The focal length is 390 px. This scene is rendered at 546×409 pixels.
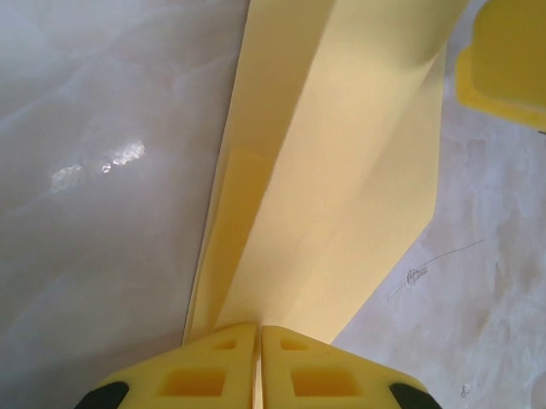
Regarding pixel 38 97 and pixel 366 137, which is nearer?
pixel 38 97

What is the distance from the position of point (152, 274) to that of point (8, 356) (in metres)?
0.03

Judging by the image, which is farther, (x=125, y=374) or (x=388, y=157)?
(x=388, y=157)

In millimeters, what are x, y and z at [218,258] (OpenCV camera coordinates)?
(-12, 12, 86)

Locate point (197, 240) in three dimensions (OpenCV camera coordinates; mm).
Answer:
(-17, 8, 87)

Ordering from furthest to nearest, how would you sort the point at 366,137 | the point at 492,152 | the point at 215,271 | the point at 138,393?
the point at 492,152 → the point at 366,137 → the point at 215,271 → the point at 138,393

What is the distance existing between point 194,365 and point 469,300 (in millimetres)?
145

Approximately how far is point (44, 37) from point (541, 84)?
0.265 ft

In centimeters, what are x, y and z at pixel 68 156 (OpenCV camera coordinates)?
(-3.8, -0.9, 7.0)

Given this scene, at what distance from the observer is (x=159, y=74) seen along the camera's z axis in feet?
0.26

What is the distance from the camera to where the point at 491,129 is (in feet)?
0.60

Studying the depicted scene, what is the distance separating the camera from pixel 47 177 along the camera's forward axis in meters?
0.07

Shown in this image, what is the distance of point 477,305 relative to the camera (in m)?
0.18

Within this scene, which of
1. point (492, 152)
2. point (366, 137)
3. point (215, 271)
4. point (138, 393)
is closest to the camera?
point (138, 393)

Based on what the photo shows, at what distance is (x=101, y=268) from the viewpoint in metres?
0.07

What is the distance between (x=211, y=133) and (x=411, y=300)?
0.328 feet

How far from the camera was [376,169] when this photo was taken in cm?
12.1

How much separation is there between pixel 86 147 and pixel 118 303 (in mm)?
32

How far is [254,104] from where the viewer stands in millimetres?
88

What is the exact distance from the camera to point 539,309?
0.23 metres

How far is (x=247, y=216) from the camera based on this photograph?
8.7 cm

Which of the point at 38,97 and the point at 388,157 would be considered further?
the point at 388,157
